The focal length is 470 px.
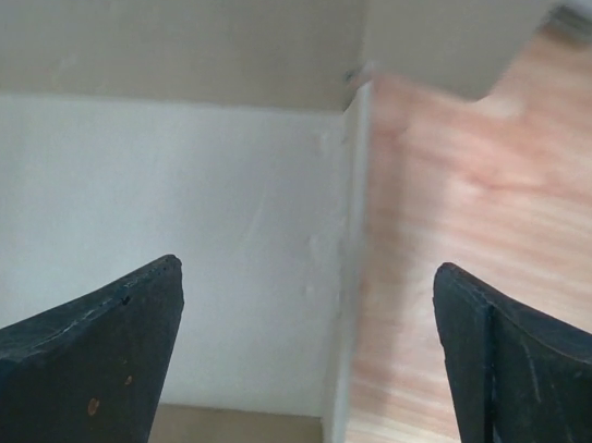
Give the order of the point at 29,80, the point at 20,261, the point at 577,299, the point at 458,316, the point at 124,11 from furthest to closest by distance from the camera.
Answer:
the point at 20,261 → the point at 29,80 → the point at 577,299 → the point at 124,11 → the point at 458,316

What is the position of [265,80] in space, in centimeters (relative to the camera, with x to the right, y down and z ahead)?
(-1.6, -7.4, 24.4)

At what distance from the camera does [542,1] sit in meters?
0.133

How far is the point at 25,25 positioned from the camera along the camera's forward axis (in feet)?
0.702

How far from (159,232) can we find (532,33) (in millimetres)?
224

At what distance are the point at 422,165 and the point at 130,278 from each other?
19.0 cm

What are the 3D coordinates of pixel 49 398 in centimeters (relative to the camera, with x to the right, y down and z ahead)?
(-4.2, 3.0, 8.2)

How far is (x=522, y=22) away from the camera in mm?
145

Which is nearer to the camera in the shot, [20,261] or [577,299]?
[577,299]

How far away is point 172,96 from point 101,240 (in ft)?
0.322

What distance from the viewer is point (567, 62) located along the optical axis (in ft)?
0.841

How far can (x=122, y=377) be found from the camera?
109 millimetres

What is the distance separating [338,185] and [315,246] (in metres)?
0.038

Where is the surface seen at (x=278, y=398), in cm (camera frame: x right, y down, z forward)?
(-1.0, 10.4, 27.7)

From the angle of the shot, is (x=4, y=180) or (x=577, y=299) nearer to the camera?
(x=577, y=299)

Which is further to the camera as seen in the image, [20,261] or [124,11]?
[20,261]

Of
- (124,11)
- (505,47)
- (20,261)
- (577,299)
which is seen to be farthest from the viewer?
(20,261)

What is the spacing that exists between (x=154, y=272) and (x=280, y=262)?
0.499ft

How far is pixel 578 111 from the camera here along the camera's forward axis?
0.255 m

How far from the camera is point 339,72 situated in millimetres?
227

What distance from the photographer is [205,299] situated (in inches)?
11.19

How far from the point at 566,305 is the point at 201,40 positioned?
0.780 feet

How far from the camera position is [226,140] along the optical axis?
284mm
